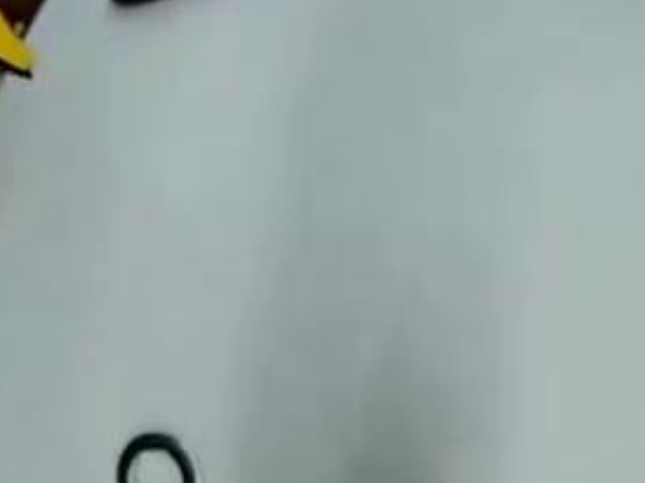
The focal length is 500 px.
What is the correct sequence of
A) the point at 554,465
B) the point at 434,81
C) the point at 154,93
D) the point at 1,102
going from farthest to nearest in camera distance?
the point at 1,102 > the point at 154,93 > the point at 434,81 > the point at 554,465

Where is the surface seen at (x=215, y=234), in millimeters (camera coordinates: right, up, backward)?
(-43, 4, -199)

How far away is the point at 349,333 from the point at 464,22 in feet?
0.539

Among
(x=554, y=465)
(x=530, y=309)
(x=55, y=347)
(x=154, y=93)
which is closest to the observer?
(x=554, y=465)

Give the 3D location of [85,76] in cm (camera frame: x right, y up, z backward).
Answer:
(-13.3, 9.8, -25.0)

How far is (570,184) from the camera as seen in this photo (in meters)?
0.188

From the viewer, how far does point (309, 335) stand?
17.8 cm

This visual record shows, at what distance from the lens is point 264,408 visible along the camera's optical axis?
0.558ft

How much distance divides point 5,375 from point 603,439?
0.831 ft

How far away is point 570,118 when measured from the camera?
0.200 metres

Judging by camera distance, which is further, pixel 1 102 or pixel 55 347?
pixel 1 102

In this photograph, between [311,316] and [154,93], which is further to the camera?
[154,93]

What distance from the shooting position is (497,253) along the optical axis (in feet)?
0.593

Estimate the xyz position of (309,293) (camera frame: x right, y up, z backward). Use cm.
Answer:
(-0.5, -1.9, -18.4)

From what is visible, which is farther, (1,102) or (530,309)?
(1,102)

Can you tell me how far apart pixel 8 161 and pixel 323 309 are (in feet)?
0.657

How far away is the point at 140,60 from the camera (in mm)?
247

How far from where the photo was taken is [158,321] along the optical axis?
0.188m

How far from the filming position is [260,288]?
0.615ft

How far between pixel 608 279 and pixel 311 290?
0.115 metres

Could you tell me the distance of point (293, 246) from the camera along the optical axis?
19.2 cm

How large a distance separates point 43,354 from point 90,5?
0.735ft

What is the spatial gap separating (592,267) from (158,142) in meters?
0.193
